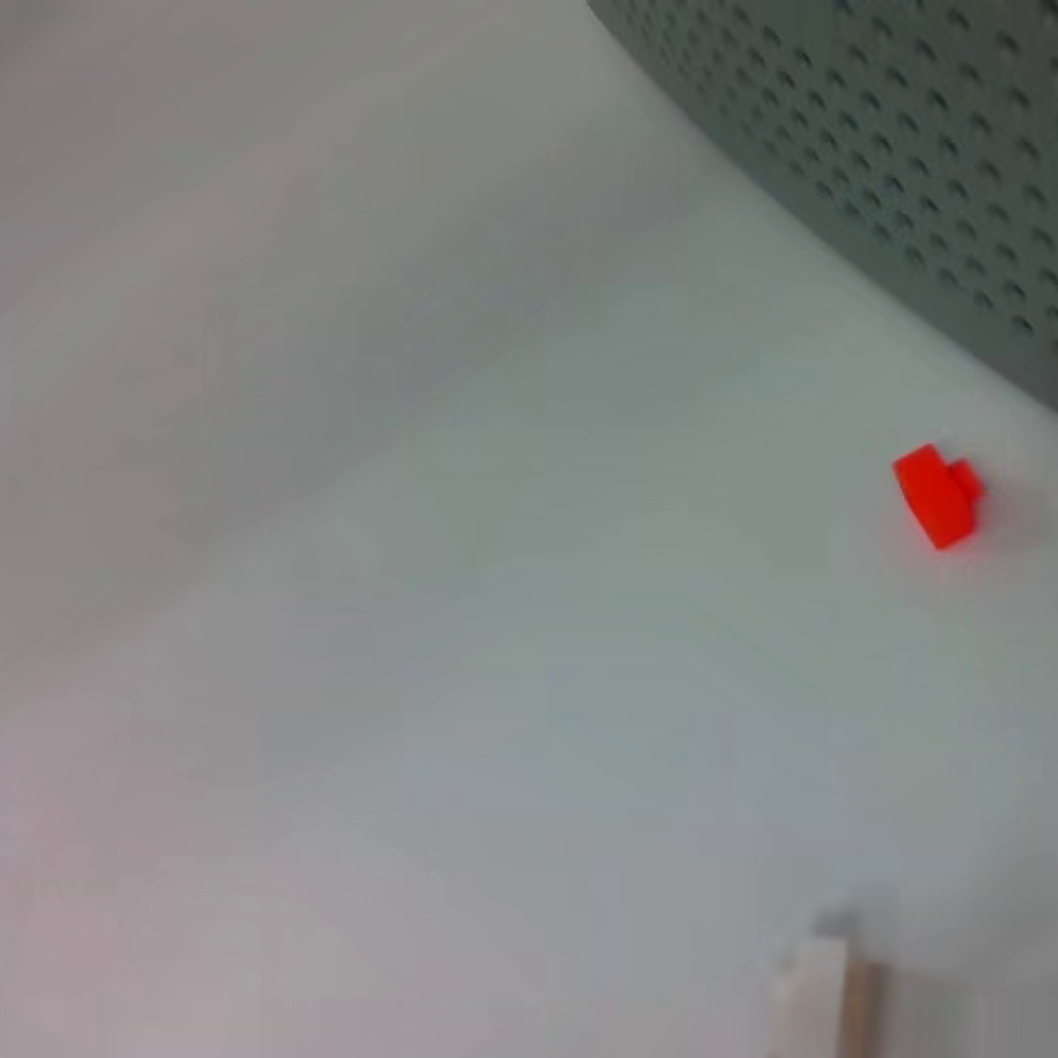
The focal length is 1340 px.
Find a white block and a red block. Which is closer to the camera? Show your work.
White block: at (827, 1001), depth ≈ 24.0 cm
Red block: at (941, 497), depth ≈ 28.0 cm
Compare the depths: 24.0 < 28.0
Closer to the camera: white block
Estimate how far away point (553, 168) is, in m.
0.391
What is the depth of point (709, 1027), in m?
0.258
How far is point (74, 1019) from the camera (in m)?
0.310
